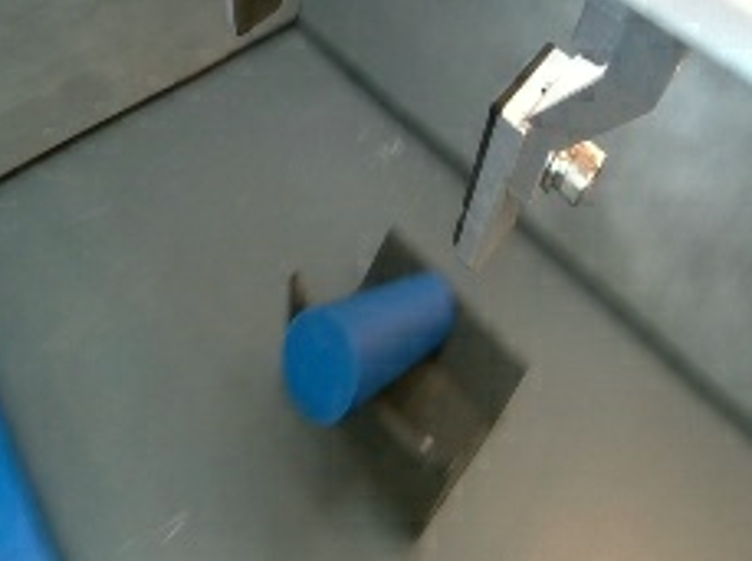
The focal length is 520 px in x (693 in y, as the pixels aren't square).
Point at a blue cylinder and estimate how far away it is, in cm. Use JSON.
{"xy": [343, 352], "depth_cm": 23.0}
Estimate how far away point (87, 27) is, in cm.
45.8
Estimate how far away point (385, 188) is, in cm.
46.3
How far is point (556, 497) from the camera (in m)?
0.33
